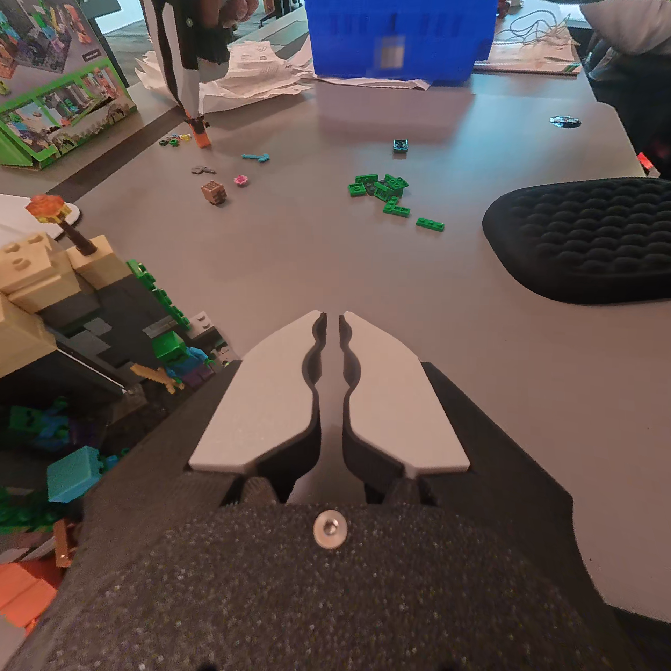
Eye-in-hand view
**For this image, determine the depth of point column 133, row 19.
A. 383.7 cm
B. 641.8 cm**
A

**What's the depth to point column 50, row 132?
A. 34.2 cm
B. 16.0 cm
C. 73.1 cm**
A

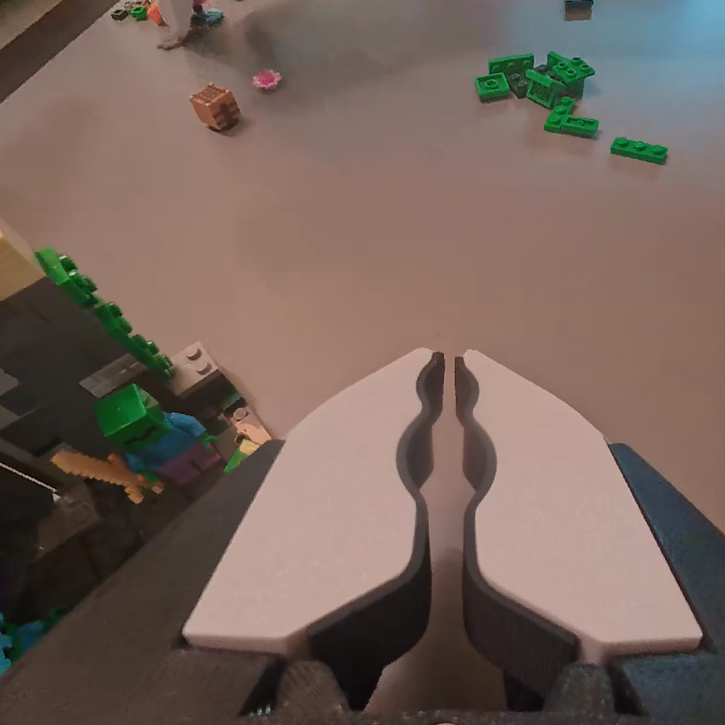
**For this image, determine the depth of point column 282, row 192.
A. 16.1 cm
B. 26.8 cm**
B

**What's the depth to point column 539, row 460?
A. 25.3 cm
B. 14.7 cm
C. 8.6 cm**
C

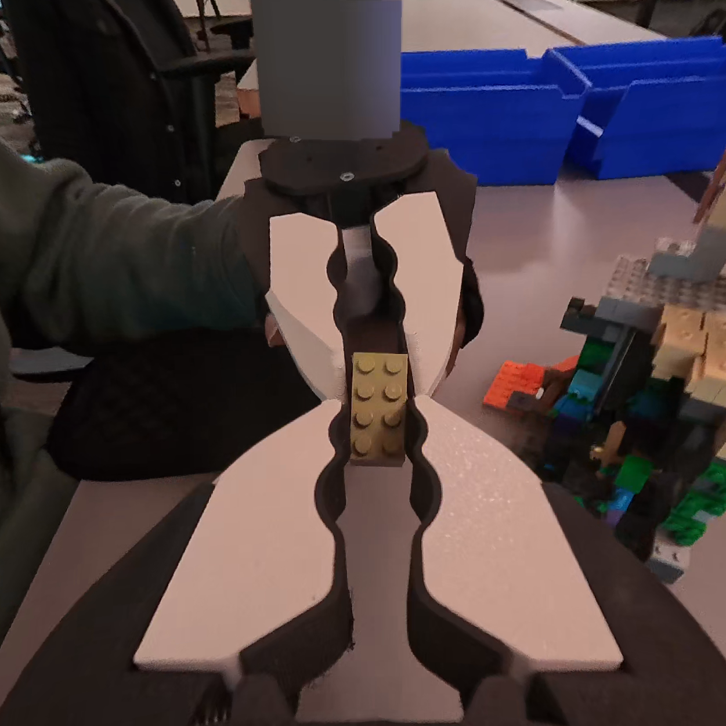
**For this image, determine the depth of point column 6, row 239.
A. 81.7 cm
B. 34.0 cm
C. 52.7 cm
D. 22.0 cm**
B

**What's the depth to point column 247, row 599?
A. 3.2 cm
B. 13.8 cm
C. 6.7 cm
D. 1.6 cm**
C

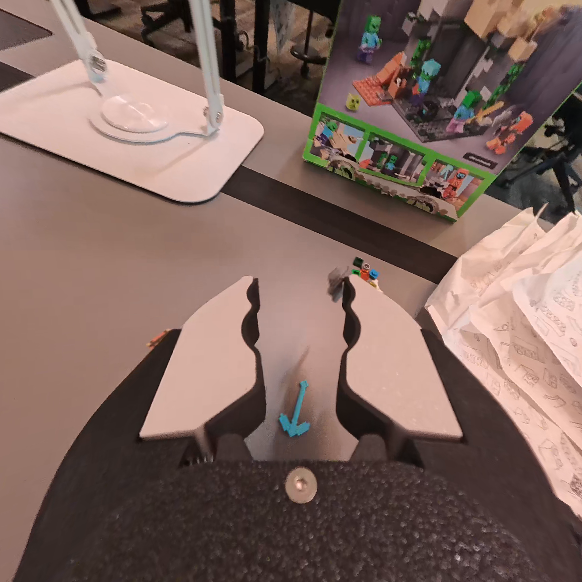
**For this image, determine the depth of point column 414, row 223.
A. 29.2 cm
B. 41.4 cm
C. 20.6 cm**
A

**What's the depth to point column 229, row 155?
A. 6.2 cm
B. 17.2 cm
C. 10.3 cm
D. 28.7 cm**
D

